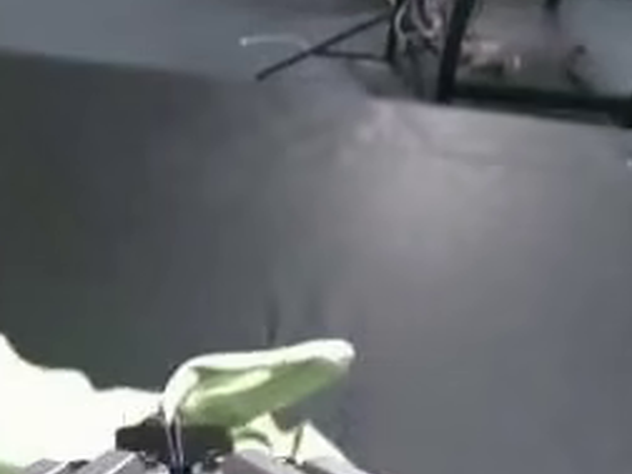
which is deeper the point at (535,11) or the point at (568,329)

the point at (535,11)

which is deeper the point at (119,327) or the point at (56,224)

the point at (56,224)

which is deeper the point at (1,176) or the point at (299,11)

the point at (299,11)

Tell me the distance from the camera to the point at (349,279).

401 millimeters

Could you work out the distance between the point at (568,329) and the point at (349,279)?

95 millimeters

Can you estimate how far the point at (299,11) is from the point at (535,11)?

817 millimeters

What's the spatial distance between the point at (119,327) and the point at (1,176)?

142 millimeters

